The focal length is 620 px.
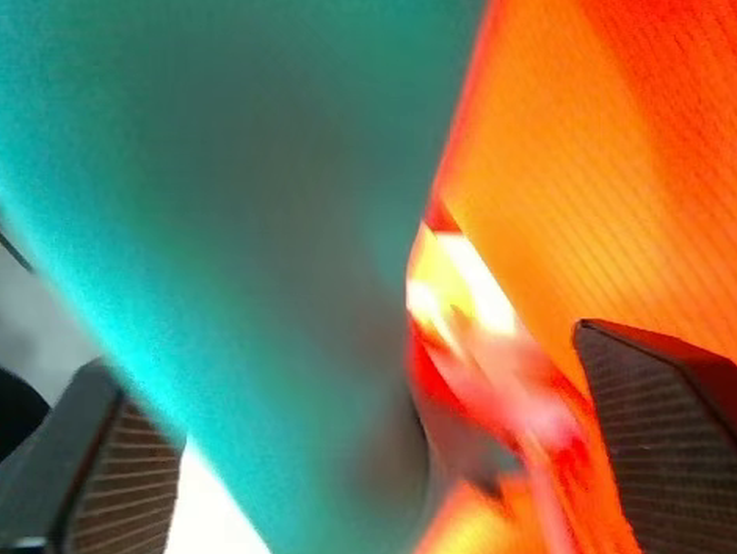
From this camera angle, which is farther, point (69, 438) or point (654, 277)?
point (654, 277)

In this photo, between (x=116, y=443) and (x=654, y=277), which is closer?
(x=116, y=443)

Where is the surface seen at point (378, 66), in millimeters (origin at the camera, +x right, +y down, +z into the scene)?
(1, -21, 61)

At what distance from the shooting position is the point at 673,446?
0.076m

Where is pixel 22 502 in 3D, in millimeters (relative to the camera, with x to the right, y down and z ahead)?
(-34, 22, 58)

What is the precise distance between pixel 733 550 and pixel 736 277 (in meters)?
0.052

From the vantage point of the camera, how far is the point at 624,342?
0.089 meters

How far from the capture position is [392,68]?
0.062m

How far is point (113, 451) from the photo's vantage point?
2.56 inches

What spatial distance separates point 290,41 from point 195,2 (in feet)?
0.056

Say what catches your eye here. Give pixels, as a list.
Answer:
- teal strap [210, 229]

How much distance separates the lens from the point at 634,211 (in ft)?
0.395

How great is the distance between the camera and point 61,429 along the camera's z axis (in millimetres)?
67

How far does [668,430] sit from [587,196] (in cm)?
6.0

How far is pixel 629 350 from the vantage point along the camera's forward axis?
8.7 cm

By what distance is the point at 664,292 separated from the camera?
12.1cm
